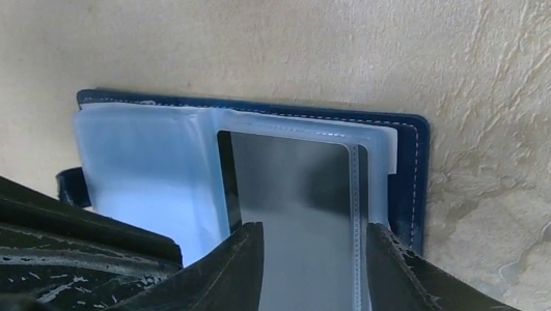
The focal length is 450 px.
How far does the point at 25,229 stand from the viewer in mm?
129

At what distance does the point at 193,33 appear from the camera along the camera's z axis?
0.579 ft

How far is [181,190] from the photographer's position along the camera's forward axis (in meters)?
0.190

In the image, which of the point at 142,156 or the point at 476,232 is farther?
the point at 142,156

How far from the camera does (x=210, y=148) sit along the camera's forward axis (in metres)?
0.179

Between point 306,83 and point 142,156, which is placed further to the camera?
point 142,156

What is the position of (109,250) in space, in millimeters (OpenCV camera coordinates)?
(-50, 29, 141)

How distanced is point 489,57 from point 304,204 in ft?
0.263

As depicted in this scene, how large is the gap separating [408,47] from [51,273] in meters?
0.122

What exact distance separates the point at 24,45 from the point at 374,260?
20.0 cm

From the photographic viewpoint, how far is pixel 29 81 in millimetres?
237

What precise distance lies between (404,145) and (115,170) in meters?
0.124

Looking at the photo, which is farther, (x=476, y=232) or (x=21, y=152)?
(x=21, y=152)

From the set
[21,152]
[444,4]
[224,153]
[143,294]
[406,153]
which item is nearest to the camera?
[143,294]

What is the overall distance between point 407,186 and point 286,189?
1.73 inches

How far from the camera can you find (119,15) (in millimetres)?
192

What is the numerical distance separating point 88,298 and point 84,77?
114mm

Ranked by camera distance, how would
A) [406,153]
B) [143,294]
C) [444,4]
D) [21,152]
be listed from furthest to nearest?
1. [21,152]
2. [406,153]
3. [444,4]
4. [143,294]

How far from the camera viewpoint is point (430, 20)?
0.432 ft

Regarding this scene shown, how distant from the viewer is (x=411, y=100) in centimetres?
14.3

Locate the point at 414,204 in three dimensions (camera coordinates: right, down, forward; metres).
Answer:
(0.049, 0.017, 0.154)

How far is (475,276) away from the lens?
0.153 metres

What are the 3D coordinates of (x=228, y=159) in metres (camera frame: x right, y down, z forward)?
(-0.017, 0.001, 0.176)
